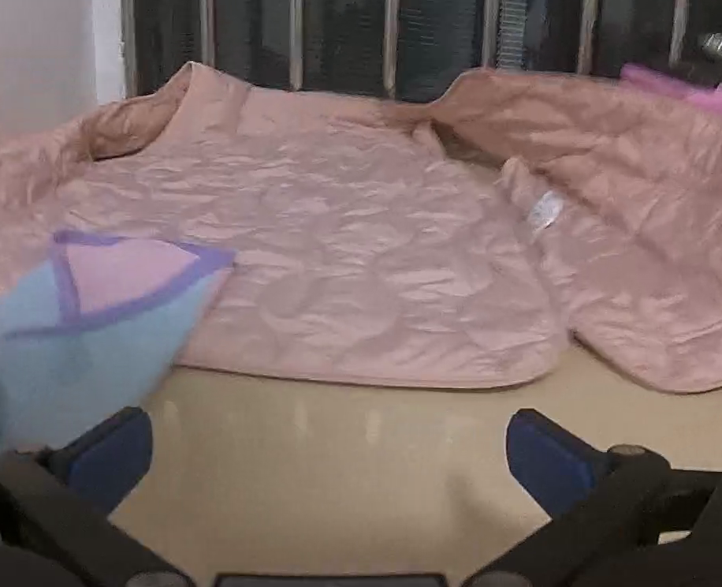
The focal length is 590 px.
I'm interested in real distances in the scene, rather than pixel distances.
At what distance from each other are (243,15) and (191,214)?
425mm

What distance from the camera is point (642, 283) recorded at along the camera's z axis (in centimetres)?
38.2

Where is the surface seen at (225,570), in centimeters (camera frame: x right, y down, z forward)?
(-4.8, 10.1, 19.3)

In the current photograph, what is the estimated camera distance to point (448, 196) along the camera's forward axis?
1.723ft

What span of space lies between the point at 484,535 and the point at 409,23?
687 millimetres

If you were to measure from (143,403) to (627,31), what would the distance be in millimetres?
729

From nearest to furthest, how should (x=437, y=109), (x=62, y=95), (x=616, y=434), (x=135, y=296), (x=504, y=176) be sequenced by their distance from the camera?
(x=616, y=434) → (x=135, y=296) → (x=504, y=176) → (x=437, y=109) → (x=62, y=95)

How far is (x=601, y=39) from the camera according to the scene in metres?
0.68

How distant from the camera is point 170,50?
808 mm

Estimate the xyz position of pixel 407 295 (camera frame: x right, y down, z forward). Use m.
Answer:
(0.029, 0.001, 0.367)

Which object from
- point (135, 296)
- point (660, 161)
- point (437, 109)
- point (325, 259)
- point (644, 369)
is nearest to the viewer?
point (644, 369)

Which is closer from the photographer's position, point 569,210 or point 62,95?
point 569,210

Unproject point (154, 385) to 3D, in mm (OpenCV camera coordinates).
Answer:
(-103, 47, 280)

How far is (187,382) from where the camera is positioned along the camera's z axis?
0.29 m

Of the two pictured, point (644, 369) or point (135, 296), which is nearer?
point (644, 369)

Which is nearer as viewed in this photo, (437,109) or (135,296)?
(135,296)

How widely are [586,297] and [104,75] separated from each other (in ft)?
2.84

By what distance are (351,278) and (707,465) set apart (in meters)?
0.24

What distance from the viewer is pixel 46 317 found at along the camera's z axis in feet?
1.05

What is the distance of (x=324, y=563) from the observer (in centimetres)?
19.9

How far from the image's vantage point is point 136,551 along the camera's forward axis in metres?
0.06

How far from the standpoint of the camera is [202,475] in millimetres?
235

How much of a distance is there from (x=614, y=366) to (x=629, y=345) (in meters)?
0.02
